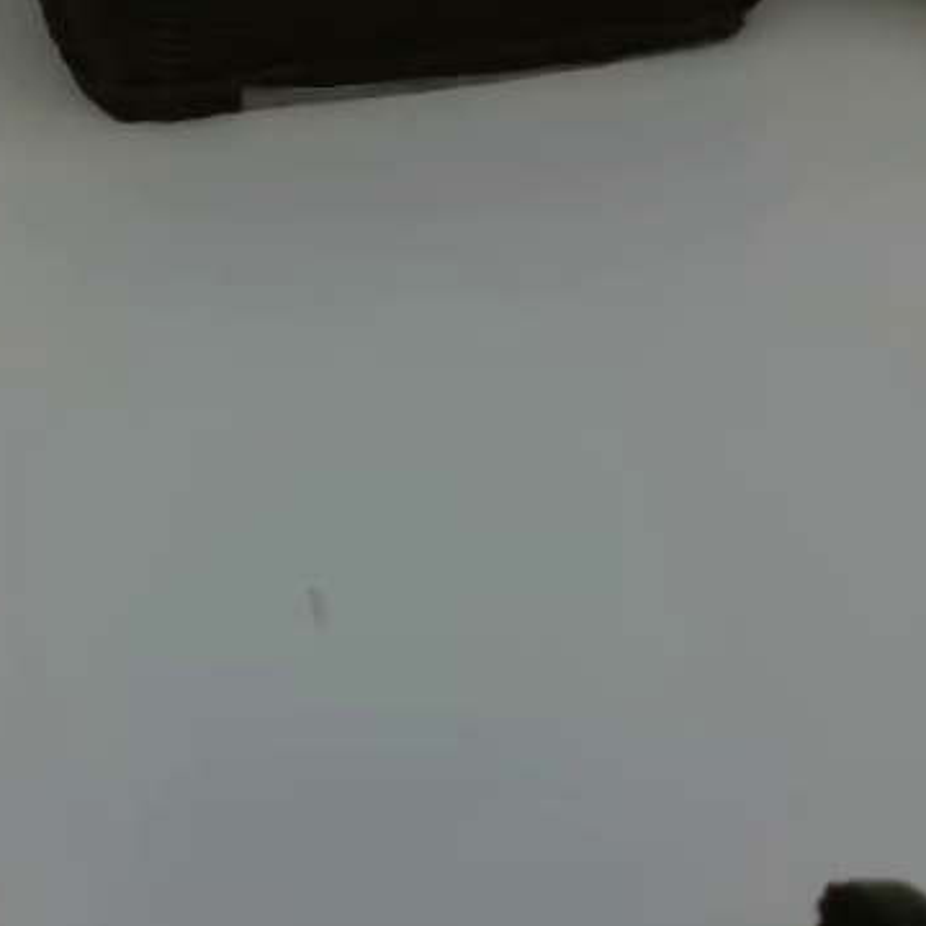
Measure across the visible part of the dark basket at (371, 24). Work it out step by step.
Real size ≈ 23.7 cm
Edges: (50, 29), (739, 29)
Size in pixels = 739 - 50 = 689 px
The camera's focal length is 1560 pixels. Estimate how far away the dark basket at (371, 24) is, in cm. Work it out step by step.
Depth = focal length × real size / size in pixels = 1560 × 23.7 / 689 = 53.7 cm
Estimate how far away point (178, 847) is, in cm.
39.4
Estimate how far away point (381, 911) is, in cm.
38.5
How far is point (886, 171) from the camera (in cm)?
53.1
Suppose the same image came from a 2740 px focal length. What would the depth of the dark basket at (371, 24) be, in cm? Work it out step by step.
Depth = focal length × real size / size in pixels = 2740 × 23.7 / 689 = 94.2 cm
